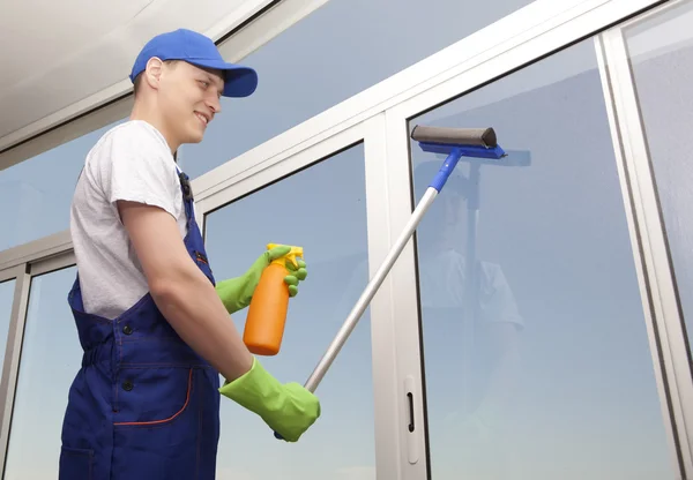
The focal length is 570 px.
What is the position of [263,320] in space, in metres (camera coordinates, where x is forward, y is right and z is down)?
(1.17, -0.17, 0.17)

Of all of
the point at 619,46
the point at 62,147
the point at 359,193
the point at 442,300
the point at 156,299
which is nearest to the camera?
the point at 156,299

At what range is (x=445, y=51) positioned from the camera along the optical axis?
144 cm

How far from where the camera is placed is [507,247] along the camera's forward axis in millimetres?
1279

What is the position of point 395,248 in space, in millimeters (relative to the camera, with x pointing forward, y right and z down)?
(1274, 110, 19)

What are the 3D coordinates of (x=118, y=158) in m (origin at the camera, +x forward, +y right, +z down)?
(0.98, -0.39, -0.14)

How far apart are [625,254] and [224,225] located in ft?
4.56

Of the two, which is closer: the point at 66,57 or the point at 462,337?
the point at 462,337

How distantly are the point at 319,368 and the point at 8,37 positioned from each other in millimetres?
1883

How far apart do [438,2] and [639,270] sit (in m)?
1.03

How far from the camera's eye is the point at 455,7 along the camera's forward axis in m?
1.59

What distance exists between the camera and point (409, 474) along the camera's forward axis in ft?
4.20

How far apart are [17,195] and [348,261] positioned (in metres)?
2.44

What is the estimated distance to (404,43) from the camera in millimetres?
1704

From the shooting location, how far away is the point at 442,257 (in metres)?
1.40

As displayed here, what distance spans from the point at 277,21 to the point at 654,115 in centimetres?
140

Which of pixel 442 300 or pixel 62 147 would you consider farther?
pixel 62 147

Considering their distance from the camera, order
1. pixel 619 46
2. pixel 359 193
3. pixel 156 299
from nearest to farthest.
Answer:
pixel 156 299, pixel 619 46, pixel 359 193

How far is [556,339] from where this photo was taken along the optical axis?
116 cm

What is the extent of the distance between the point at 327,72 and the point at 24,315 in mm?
2144

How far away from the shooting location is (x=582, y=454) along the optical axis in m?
1.08

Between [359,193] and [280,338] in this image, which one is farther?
[359,193]

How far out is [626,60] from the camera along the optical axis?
3.73 ft
